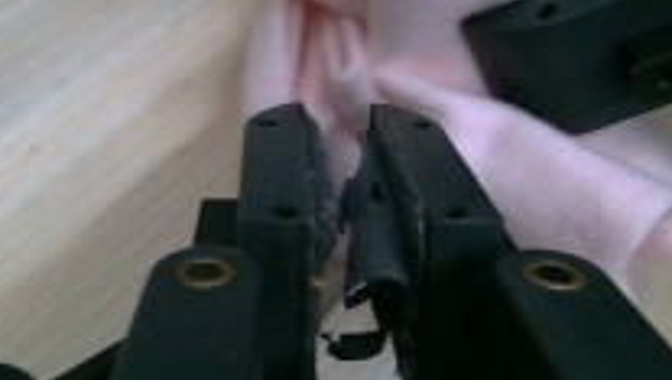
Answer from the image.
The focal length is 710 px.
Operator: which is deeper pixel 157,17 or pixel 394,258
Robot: pixel 157,17
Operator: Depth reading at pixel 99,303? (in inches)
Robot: 4.0 inches
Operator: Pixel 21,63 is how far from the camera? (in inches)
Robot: 4.2 inches
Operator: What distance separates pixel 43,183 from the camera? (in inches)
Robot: 4.1 inches
